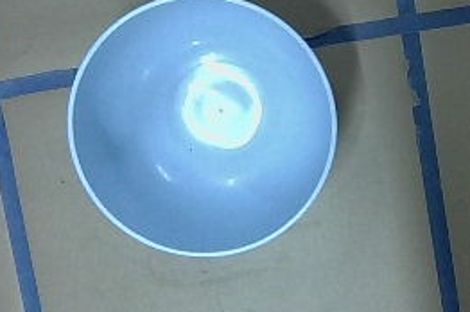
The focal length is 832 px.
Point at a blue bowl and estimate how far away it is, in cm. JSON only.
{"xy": [203, 126], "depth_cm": 47.6}
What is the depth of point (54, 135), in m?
0.483
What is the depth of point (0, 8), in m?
0.475
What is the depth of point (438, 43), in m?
0.476
